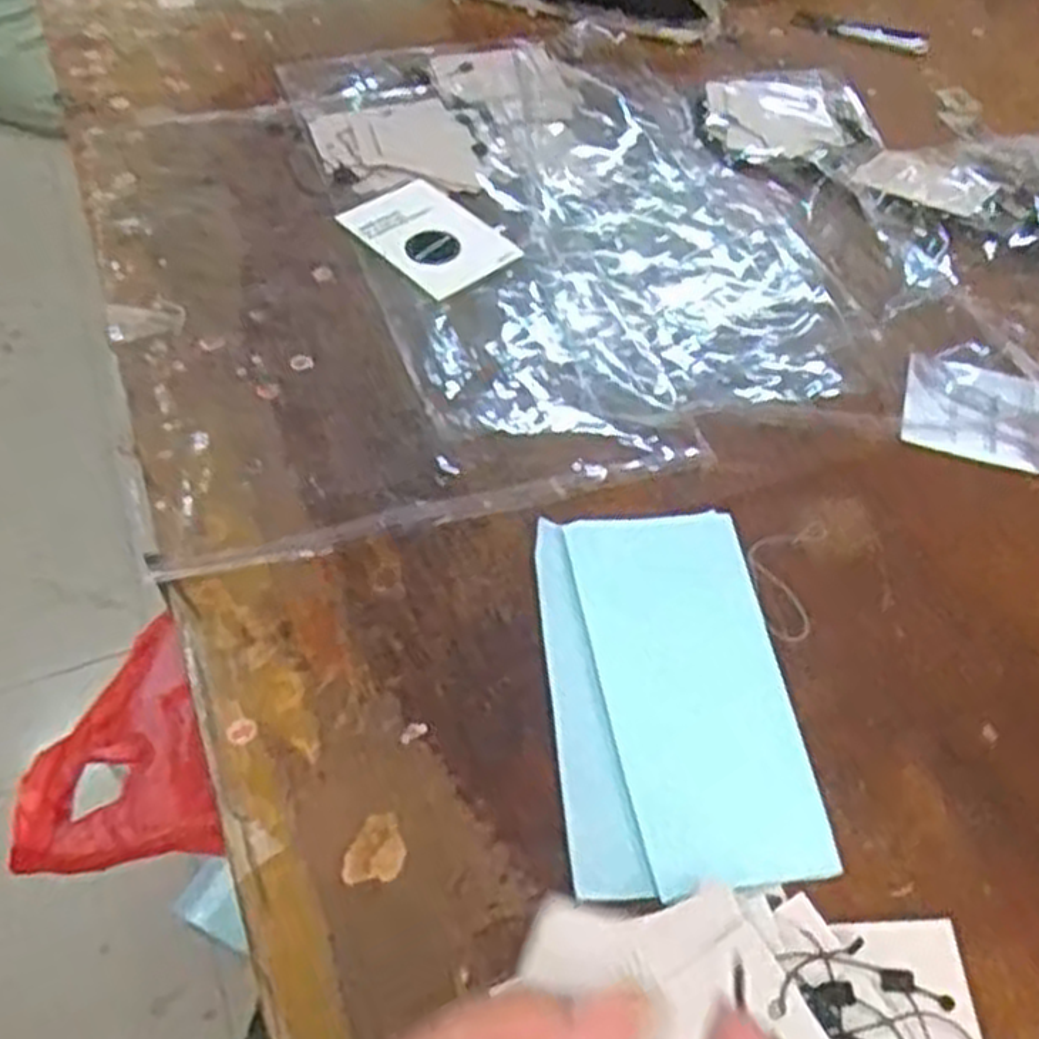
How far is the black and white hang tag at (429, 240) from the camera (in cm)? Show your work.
Opposite edges: (337, 217), (522, 252)
Real size ≈ 10.5 cm
Size in pixels = √((522 − 337)² + (252 − 217)²) = 188 px
Focal length ≈ 1090 px
Depth = focal length × real size ÷ size in pixels = 1090 × 10.5 ÷ 188 = 60.9 cm
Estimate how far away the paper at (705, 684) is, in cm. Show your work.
Opposite edges: (631, 518), (681, 899)
Real size ≈ 14.9 cm
Size in pixels = √((681 − 631)² + (899 − 518)²) = 384 px
Depth = focal length × real size ÷ size in pixels = 1090 × 14.9 ÷ 384 = 42.3 cm
